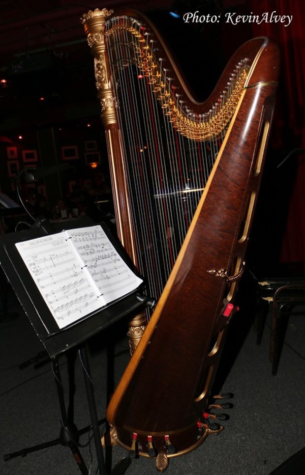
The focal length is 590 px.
* **spatial distance the harp base at [164, 455] to the sheet music at [77, 272]:** 85 cm
* **length estimate for the wooden body of harp at [199, 285]:** 151 cm
* **the harp base at [164, 455] depth (from camera):** 227 cm
* **width of the sheet music at [77, 272]:** 39 cm
* **depth of the sheet music at [77, 272]:** 194 cm
* **the wooden body of harp at [199, 285] distance to camera:** 206 cm
